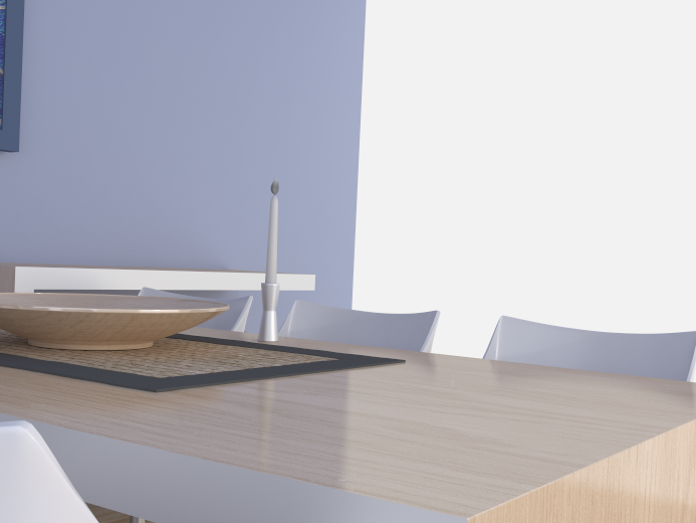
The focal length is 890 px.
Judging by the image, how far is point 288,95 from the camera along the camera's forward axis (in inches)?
158

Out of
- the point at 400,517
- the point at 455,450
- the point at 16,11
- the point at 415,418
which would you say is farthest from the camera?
the point at 16,11

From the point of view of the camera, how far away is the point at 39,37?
3.01 metres

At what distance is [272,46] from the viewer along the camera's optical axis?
3.93 meters

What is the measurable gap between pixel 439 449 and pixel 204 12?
10.0 ft

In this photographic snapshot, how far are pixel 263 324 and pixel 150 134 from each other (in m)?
1.71

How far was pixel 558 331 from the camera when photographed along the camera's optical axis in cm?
193

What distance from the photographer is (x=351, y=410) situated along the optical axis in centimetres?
106

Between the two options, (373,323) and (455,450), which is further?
(373,323)

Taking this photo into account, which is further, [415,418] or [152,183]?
[152,183]

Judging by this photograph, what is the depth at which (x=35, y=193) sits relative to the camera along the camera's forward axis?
3.01m

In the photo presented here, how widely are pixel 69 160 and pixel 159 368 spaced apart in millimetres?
1950

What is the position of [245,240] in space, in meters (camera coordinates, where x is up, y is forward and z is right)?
(0.09, 3.83, -0.44)

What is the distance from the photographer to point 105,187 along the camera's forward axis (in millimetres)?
3243

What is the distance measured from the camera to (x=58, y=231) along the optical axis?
309cm

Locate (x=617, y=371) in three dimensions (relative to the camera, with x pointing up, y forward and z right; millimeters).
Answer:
(-232, 1847, 567)

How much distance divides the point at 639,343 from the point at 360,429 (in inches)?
42.2

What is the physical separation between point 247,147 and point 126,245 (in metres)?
0.77

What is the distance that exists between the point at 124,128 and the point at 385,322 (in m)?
1.55

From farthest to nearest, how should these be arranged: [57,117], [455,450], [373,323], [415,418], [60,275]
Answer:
[57,117], [60,275], [373,323], [415,418], [455,450]

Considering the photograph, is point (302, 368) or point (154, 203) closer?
point (302, 368)

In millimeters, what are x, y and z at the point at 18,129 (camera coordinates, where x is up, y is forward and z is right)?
(416, 2878, -1040)

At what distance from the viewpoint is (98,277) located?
2.66 metres
